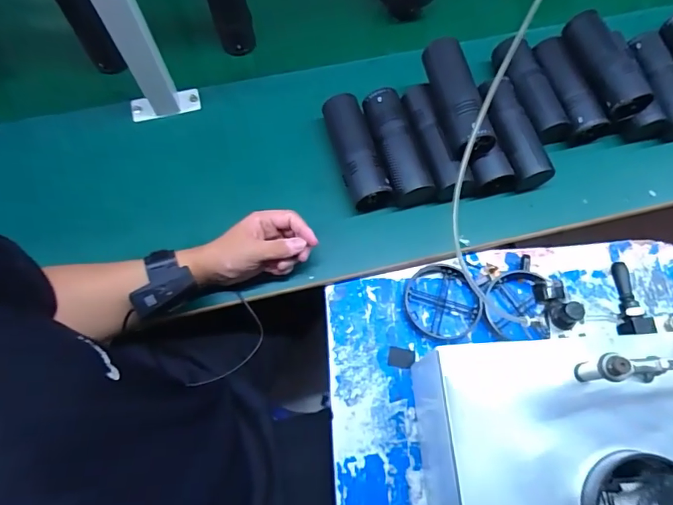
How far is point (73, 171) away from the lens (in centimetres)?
69.4

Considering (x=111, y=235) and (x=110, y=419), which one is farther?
(x=111, y=235)

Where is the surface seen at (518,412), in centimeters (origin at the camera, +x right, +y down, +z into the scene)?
(16.5, 14.5, 41.3)

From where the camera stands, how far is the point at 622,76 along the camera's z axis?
61.9 cm

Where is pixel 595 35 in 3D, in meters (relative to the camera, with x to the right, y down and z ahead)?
(0.378, -0.317, 0.665)

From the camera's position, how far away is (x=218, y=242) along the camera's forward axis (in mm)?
550

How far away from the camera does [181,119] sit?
27.34 inches

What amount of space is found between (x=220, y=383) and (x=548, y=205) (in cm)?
50.5

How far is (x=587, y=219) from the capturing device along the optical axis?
2.126 feet

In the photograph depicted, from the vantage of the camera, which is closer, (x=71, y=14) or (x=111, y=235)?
(x=71, y=14)

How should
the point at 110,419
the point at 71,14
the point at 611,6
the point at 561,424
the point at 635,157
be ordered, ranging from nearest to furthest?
the point at 110,419
the point at 561,424
the point at 71,14
the point at 635,157
the point at 611,6

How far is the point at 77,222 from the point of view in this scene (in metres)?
0.702

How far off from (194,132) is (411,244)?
0.375 metres

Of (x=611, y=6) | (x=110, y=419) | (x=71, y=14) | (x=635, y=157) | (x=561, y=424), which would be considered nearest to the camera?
(x=110, y=419)

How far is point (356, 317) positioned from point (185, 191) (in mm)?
345

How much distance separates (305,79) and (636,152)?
0.514m

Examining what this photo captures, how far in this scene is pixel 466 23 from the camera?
2.488 feet

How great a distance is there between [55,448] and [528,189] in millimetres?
615

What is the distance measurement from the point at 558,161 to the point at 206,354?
58.0cm

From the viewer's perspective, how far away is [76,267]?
0.509m

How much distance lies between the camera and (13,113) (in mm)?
691

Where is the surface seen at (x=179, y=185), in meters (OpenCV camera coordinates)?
(-0.248, -0.105, 0.722)

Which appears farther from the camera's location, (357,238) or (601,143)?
(601,143)
